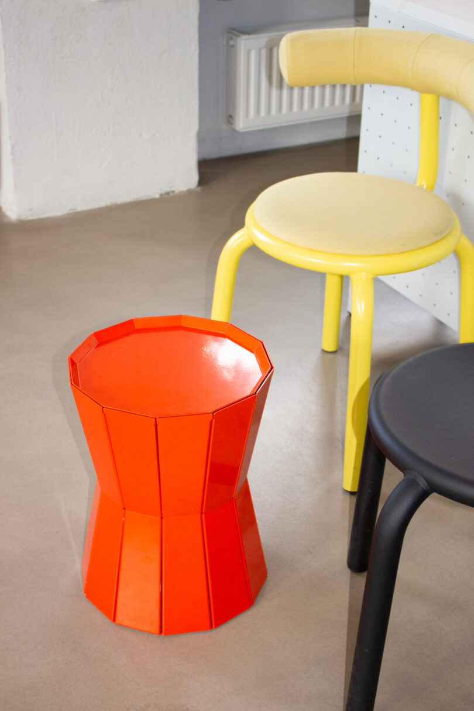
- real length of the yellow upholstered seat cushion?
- About 0.38 m, I think.
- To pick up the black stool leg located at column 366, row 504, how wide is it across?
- Looks like 0.04 m.
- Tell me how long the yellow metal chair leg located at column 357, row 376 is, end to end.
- Around 0.40 m, longest side.
